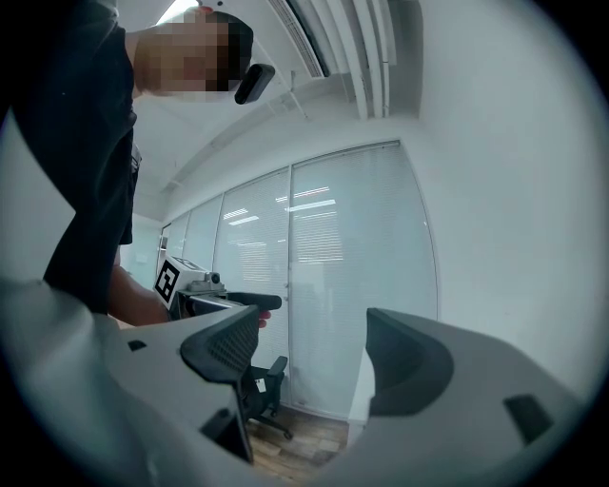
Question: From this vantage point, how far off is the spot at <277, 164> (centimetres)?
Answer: 158 centimetres

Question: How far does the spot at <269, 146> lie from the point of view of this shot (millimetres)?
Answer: 1769 millimetres

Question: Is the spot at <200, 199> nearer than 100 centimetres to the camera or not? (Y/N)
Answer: N

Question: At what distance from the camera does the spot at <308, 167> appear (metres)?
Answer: 1.38 metres

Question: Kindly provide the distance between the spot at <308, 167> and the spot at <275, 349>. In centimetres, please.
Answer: 170 centimetres

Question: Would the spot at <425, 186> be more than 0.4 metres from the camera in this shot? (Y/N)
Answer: Y

